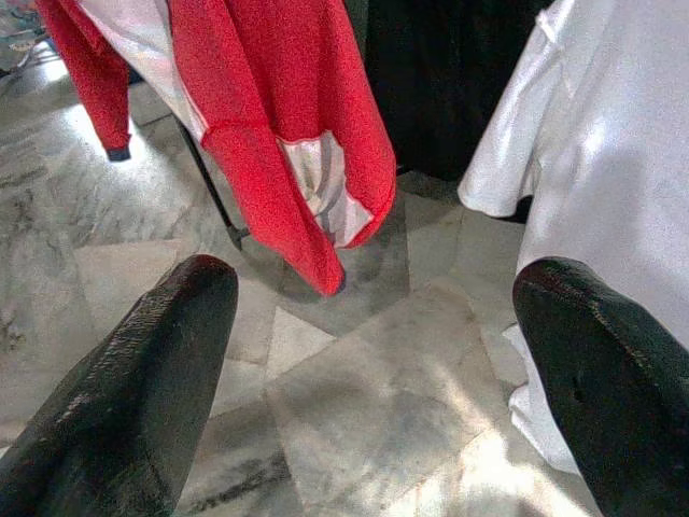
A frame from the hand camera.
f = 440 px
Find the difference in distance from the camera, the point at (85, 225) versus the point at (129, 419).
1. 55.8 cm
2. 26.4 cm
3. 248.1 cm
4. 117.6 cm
4
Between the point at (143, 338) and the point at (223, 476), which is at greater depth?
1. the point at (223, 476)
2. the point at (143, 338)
1
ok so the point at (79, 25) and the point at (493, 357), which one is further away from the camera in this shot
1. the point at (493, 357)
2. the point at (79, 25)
1
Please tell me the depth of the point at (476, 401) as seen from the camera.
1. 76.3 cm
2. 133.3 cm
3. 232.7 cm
1
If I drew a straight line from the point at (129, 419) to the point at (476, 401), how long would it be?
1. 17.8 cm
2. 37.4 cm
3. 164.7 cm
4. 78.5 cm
4
